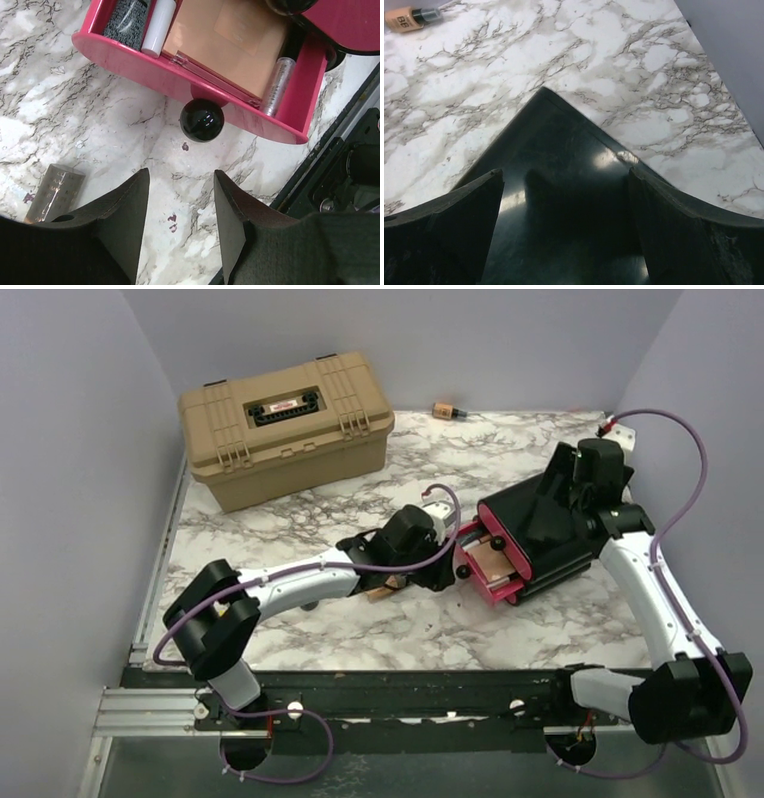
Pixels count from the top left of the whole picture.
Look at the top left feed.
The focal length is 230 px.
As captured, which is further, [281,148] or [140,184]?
[281,148]

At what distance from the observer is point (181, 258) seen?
0.855ft

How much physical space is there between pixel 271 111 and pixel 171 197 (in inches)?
5.44

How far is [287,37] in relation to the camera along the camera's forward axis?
19.1 cm

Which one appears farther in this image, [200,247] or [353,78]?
[353,78]

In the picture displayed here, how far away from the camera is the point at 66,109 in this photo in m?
0.211

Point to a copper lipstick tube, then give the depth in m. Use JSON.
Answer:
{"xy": [54, 190], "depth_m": 0.184}

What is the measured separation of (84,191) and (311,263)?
0.222 meters

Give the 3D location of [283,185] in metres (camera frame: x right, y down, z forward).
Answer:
(0.126, 0.054, 0.317)

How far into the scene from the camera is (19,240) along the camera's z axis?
42mm

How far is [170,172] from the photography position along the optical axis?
25.2 cm

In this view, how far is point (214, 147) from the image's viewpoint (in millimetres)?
272

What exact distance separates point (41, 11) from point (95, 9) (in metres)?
0.114

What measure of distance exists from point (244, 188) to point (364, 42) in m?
0.191

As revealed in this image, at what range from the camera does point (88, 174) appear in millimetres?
220

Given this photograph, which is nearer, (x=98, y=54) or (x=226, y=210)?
(x=226, y=210)

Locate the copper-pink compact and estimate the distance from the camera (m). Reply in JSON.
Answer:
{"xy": [229, 44], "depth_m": 0.177}

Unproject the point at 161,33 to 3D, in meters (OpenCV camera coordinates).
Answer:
(-0.020, -0.074, 0.152)

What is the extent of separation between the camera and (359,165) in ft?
1.088
